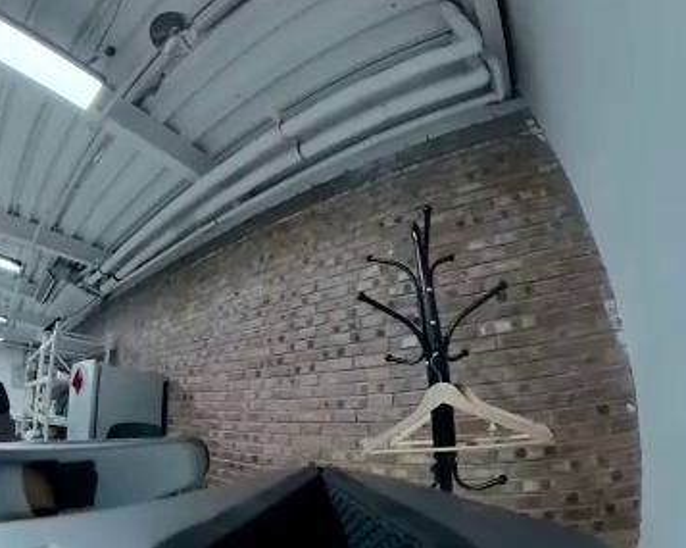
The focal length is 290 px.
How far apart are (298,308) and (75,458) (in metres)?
1.417

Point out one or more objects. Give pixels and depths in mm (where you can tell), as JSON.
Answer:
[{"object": "rack", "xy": [431, 325], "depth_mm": 708}, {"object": "hanger", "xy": [452, 418]}]

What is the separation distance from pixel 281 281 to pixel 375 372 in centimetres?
75.1

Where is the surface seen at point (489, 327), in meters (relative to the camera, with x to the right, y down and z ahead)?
(0.547, 0.186, 1.017)

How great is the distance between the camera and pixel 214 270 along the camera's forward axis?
6.473ft

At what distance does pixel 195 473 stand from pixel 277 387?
135.4 cm

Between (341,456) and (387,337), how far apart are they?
1.813 ft

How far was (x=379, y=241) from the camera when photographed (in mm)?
1392

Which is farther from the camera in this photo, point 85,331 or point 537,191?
point 85,331

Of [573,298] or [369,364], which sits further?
[369,364]

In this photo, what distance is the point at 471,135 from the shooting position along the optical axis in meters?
1.370

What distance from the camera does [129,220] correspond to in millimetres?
2330

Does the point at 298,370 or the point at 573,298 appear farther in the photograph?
the point at 298,370

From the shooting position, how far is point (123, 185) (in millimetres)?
1957

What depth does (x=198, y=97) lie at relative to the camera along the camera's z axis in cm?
149.2

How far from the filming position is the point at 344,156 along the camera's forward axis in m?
1.528

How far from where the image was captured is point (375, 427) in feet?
3.487

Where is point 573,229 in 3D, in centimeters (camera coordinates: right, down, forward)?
(88.9, -20.3, 99.2)
